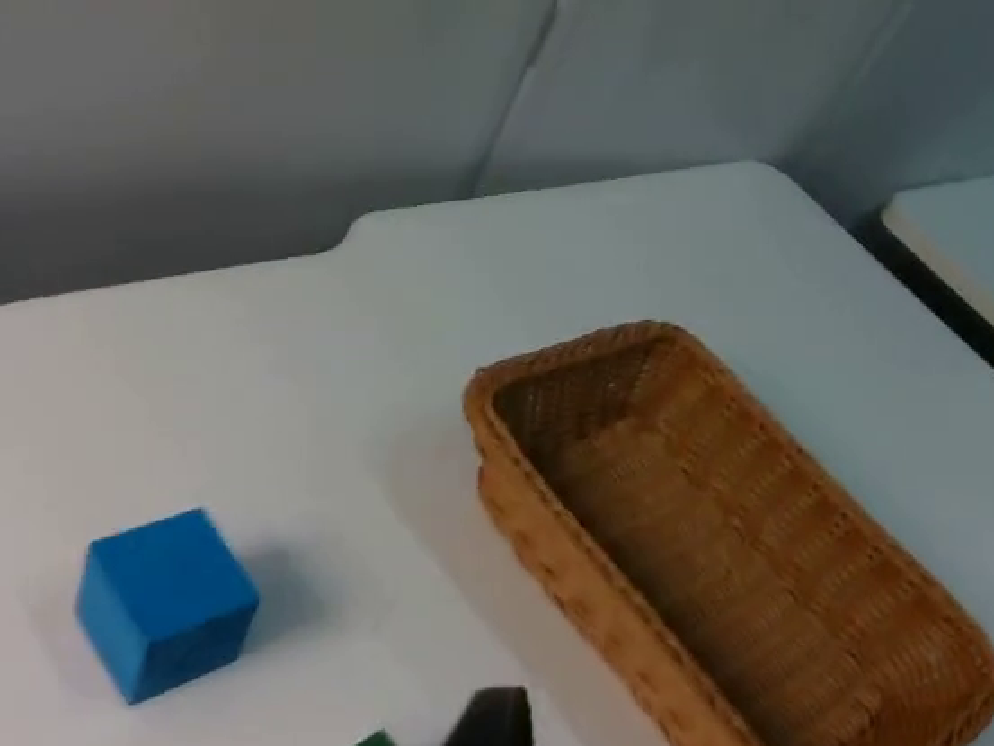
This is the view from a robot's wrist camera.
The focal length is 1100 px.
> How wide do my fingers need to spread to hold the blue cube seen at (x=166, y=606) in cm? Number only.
6.9
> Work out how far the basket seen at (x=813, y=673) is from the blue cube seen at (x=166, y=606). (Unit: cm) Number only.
35.3
